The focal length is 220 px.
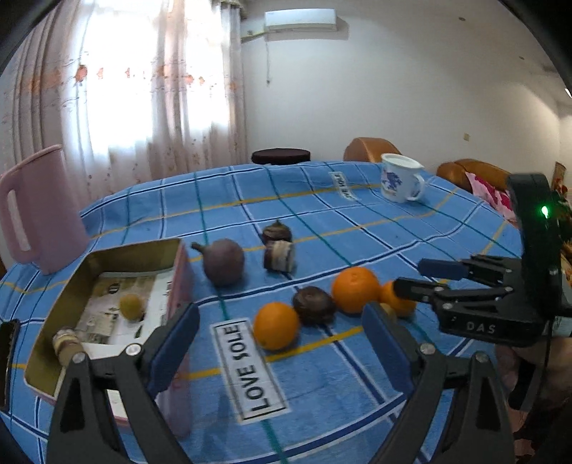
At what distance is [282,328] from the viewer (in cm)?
15.6

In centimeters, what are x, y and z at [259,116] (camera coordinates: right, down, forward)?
(-23.5, -151.9, 228.3)

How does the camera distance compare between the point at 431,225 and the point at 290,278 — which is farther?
the point at 431,225

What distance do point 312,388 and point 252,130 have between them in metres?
2.71

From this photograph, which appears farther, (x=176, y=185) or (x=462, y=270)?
(x=176, y=185)

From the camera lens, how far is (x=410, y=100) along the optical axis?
70.74 inches

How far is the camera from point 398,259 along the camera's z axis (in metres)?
0.26

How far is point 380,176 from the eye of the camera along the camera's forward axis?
0.51 m

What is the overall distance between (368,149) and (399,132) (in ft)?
4.18

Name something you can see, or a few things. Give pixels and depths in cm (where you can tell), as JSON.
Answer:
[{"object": "pink jug", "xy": [39, 211]}, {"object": "big orange", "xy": [354, 291], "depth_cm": 18.2}, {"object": "dark brown fruit", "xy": [315, 303], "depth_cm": 17.9}, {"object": "small yellow fruit", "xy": [131, 306], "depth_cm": 17.6}, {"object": "open pink tin box", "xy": [107, 257], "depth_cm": 21.7}]

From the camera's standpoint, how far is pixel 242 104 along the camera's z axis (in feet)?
6.78

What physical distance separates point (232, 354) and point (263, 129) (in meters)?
2.65

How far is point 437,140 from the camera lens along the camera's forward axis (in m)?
1.94

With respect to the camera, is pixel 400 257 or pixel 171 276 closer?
pixel 171 276

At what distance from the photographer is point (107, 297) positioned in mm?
200

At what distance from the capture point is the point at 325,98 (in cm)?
204.1

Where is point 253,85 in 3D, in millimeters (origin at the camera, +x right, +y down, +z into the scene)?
(-305, -1875, 2077)

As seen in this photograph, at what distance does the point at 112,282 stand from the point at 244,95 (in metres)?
2.62
